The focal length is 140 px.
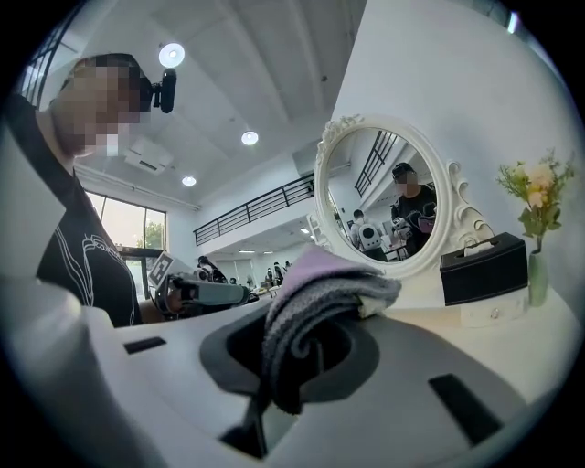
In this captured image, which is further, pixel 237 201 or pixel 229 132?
pixel 237 201

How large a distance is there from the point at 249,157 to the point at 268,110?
1.812 metres

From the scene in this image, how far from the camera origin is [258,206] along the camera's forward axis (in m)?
4.642

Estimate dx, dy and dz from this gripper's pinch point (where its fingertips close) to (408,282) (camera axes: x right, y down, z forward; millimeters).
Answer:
(414, 125, 273)

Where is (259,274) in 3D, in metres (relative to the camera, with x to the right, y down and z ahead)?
(-1.359, 1.813, 5.610)

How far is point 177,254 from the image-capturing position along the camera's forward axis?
4.005 m

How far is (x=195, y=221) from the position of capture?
16.633ft

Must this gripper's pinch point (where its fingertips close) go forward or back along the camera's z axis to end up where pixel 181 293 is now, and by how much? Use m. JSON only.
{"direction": "forward", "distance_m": 0.059}

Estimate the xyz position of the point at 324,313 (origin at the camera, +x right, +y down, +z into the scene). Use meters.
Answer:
(0.018, 0.045, 0.067)

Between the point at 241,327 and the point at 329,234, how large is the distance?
2.077ft

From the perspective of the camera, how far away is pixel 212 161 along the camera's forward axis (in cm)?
427.3

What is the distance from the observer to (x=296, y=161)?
4573 millimetres

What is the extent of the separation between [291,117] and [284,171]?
187.4cm

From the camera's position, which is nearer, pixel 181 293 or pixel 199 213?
pixel 181 293

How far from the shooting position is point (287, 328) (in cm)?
6.4

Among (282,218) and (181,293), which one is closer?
(181,293)

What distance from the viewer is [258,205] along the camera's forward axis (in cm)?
464.3

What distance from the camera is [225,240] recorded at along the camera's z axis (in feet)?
15.552

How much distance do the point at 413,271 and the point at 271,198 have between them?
14.857 ft

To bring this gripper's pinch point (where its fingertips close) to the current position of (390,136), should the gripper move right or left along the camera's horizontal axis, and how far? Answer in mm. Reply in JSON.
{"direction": "right", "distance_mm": 375}

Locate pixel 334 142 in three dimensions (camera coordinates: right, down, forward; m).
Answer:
(0.198, -0.415, 0.557)

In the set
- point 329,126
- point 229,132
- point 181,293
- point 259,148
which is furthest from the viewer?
point 259,148

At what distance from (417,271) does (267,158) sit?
5610 millimetres

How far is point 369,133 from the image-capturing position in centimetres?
45.1

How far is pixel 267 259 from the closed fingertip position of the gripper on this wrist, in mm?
5818

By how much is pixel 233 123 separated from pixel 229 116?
0.266 metres

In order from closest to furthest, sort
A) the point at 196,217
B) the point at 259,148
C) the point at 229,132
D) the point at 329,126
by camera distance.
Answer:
1. the point at 329,126
2. the point at 229,132
3. the point at 259,148
4. the point at 196,217
